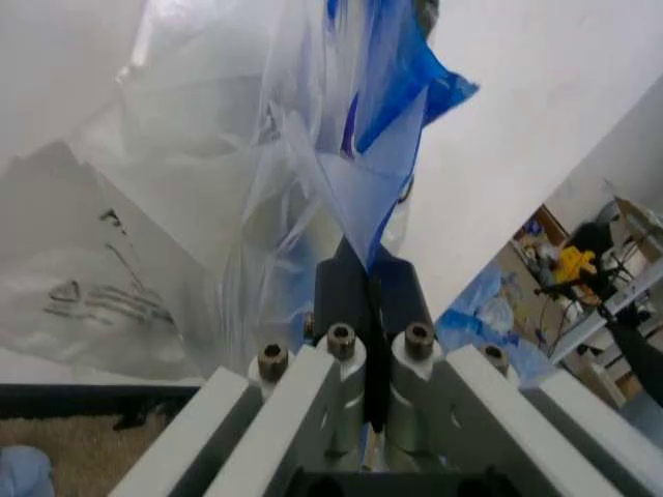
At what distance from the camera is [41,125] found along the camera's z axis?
26.0 centimetres

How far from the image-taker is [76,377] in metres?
0.431

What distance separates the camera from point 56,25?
231 mm

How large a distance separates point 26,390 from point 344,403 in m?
0.507

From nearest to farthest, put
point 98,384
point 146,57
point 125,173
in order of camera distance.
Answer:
point 146,57, point 125,173, point 98,384

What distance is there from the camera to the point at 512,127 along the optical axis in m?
0.472

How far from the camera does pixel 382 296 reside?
0.342ft

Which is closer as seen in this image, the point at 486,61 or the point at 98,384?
the point at 486,61

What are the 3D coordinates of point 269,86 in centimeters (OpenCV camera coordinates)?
(-4.6, -9.2, 25.2)

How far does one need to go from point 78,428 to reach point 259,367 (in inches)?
20.58

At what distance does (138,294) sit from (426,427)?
293 mm

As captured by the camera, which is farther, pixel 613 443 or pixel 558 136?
pixel 558 136

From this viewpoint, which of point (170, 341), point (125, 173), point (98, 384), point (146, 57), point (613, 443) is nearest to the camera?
point (613, 443)

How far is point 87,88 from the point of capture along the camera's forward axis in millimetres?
258

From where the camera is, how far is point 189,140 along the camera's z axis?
0.830 feet

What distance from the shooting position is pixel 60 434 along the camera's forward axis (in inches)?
17.40

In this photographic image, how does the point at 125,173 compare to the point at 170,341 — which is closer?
the point at 125,173

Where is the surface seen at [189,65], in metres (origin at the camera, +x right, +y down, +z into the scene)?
(-0.094, -0.092, 0.222)

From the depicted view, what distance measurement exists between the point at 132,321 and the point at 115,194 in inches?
3.97

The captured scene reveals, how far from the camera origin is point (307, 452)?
0.228ft

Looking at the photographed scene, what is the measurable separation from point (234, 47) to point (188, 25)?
0.030 m

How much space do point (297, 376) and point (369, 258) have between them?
5.3cm

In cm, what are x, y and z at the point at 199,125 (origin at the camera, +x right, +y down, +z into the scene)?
(-9.8, -6.9, 24.9)
